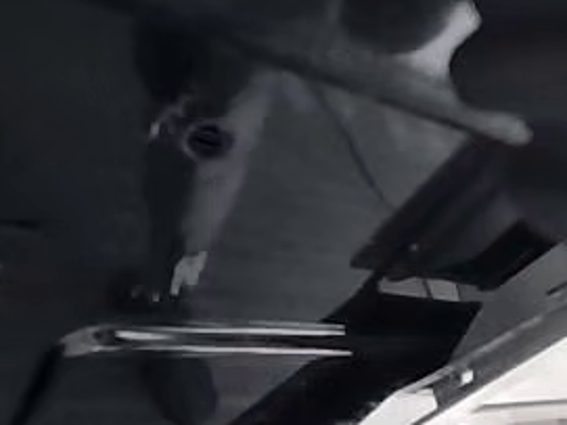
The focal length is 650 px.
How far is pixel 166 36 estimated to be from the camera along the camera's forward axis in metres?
0.114

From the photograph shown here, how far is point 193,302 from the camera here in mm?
155

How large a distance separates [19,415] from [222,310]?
0.057 meters

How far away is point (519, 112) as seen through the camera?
0.069 metres

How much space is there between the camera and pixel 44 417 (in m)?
0.168

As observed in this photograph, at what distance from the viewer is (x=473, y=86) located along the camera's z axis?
75 mm

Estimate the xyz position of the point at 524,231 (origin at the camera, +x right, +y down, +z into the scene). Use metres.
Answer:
(0.057, 0.004, 0.151)

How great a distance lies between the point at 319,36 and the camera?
0.379 ft

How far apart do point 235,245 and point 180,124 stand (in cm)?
3.0

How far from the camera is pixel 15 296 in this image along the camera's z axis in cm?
14.5

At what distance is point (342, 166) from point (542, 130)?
63mm

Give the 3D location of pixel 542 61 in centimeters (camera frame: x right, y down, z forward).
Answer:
(2.5, -1.4, 6.3)

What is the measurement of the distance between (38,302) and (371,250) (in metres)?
0.073

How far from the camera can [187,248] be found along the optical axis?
0.464 ft

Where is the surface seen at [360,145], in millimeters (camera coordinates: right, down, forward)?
(15, -12, 126)

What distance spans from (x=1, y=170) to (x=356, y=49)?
67 millimetres

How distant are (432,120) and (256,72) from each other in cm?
3.2

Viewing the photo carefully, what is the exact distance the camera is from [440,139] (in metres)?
0.125
